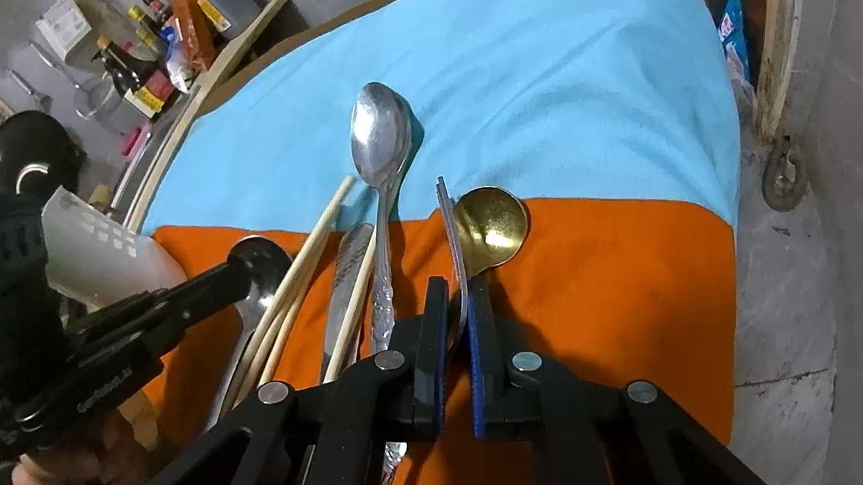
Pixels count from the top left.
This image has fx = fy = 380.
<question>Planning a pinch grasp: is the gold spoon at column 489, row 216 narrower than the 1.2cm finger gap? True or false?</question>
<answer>False.</answer>
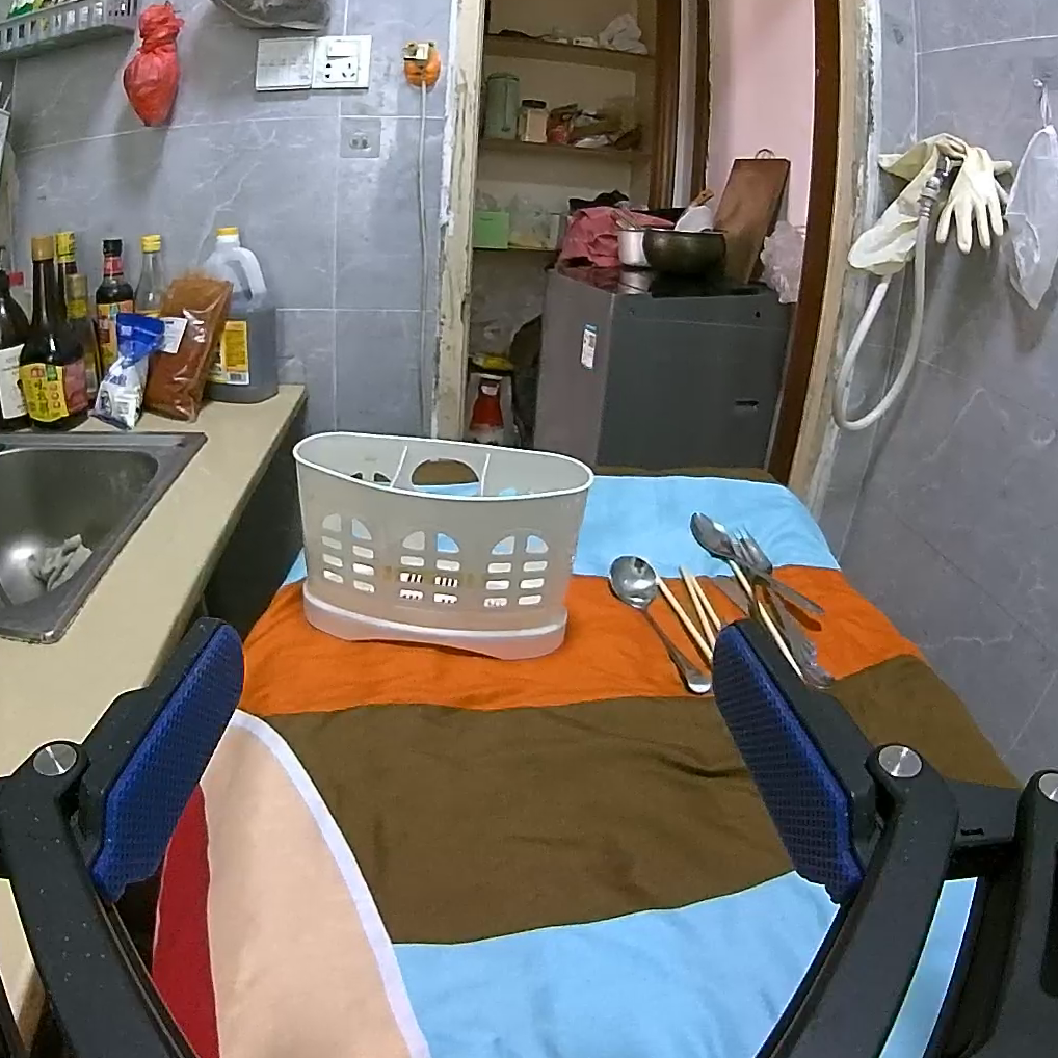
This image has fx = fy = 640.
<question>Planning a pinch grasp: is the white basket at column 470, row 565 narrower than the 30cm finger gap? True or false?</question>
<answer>True.</answer>
